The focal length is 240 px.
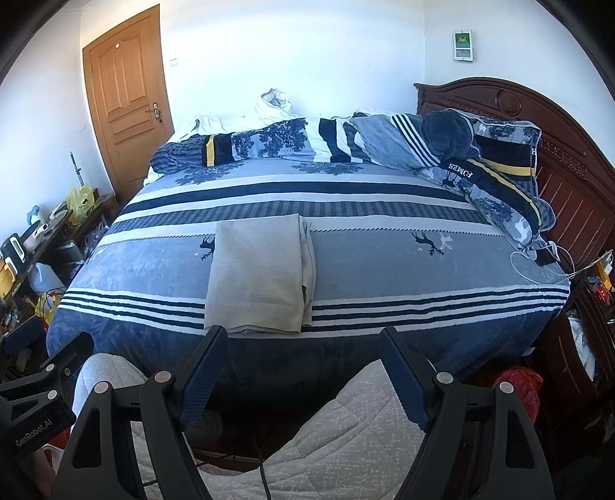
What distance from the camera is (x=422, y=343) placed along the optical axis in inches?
16.41

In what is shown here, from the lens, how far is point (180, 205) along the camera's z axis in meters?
0.825

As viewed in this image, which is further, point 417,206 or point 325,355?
point 417,206

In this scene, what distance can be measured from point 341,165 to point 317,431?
1031mm

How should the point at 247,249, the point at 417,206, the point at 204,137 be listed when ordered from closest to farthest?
1. the point at 247,249
2. the point at 417,206
3. the point at 204,137

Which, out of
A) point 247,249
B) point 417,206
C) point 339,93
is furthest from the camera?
point 339,93

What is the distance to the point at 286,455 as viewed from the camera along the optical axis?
0.232 meters

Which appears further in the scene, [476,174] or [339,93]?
[339,93]

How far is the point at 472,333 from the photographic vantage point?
432mm

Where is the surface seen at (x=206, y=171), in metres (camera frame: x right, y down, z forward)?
(-0.486, -0.470, 1.063)

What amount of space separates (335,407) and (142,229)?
837 mm

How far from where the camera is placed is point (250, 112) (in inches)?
50.80

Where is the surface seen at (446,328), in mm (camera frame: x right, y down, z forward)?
(305, 136, 426)

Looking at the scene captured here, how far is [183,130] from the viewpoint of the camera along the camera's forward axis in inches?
50.16

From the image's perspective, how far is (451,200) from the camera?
79.5 cm

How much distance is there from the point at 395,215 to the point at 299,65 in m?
1.692

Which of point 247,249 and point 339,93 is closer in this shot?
point 247,249

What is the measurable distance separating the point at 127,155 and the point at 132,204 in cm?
154.0

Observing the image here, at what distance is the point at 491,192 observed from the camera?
67.5cm

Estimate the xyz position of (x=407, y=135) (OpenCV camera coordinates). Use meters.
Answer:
(0.432, -0.532, 0.806)

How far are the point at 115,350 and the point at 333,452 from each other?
0.487 m

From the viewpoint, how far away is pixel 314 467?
19.1 centimetres

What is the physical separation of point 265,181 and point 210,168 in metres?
0.407
